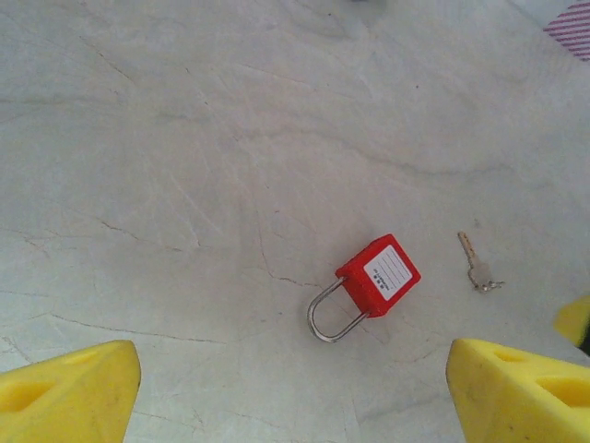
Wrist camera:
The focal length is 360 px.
[request] Suppose the small key near (480, 274) gets towed away from the red padlock. Which side of the small key near (480, 274) is at the back, right or left?
(A) right (B) left
[reply] B
[request] Which side of the small key near (480, 274) would you tap to send it away from the middle of the picture, right or left?
(A) right (B) left
[reply] B
